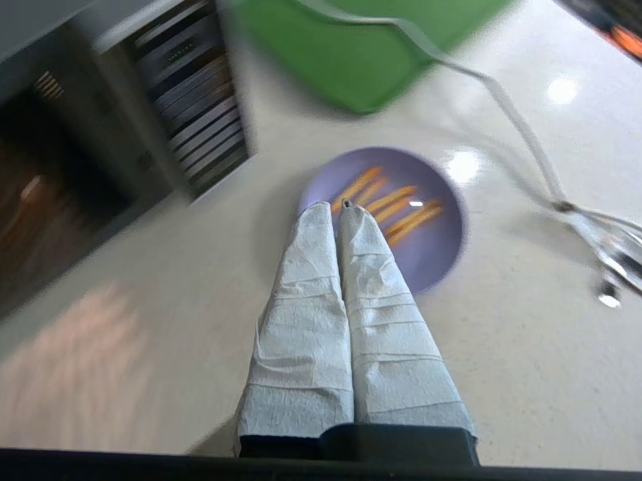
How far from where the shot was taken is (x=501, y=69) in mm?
622

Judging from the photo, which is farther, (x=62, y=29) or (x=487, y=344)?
(x=487, y=344)

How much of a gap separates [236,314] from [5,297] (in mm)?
248

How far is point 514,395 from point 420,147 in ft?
1.04

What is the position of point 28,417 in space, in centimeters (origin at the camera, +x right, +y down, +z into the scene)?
(-32.1, 19.4, 44.4)

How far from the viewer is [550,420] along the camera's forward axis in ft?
1.56

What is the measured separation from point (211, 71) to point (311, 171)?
8.69 inches

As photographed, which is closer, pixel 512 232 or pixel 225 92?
pixel 225 92

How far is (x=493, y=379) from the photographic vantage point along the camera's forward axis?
489mm

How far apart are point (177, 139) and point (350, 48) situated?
1.114 feet

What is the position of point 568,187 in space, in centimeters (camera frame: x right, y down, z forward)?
(31.7, -6.8, 57.1)

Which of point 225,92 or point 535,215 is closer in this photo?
point 225,92

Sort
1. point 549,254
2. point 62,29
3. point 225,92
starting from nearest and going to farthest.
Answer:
point 62,29, point 225,92, point 549,254

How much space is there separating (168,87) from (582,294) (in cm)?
50.7

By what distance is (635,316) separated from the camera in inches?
20.51

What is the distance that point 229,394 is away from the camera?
1.520ft

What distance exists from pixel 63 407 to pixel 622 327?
2.101 feet

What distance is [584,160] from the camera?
58.4 cm

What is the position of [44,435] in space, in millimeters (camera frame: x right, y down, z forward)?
(-299, 211, 439)

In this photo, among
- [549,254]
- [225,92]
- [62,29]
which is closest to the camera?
[62,29]

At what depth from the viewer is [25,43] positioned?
0.26 meters

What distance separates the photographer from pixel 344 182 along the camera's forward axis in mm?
544

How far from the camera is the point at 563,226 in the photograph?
0.55m
